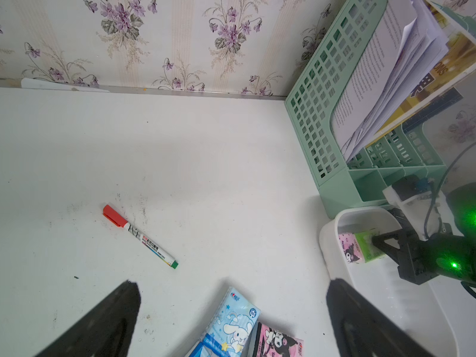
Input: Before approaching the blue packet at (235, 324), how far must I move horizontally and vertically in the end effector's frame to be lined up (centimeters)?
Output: right by 0.1 centimeters and down by 20.9 centimeters
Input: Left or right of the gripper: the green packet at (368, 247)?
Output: right
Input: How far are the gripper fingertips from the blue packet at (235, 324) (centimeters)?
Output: 23.1 centimeters
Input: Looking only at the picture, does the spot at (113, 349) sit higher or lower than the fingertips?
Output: lower
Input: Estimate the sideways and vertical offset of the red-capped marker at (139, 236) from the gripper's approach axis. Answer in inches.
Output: left by 5.8 inches and down by 5.1 inches
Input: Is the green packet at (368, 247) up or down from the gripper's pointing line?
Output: down
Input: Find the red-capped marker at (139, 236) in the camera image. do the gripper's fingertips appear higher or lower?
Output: lower
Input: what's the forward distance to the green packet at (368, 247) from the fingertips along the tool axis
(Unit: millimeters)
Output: 226 millimeters
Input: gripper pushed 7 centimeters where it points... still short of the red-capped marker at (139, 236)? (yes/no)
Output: yes
